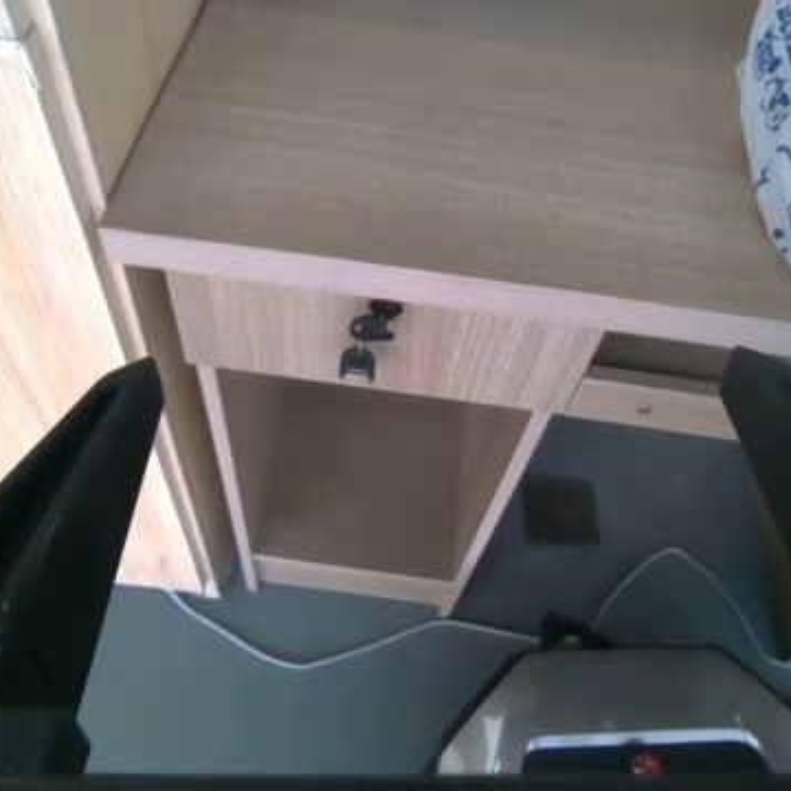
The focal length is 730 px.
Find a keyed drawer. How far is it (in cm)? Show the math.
Location: (462, 354)
Endpoints: (177, 316), (582, 370)
Span in the image = sqrt((582 - 177)^2 + (370 - 316)^2) = 409 px
Real span ≈ 28.8 cm
Depth = focal length * real span / span in the image = 730 * 28.8 / 409 = 51.4 cm
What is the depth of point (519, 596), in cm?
104.6
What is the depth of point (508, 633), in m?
1.022
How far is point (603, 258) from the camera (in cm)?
44.6
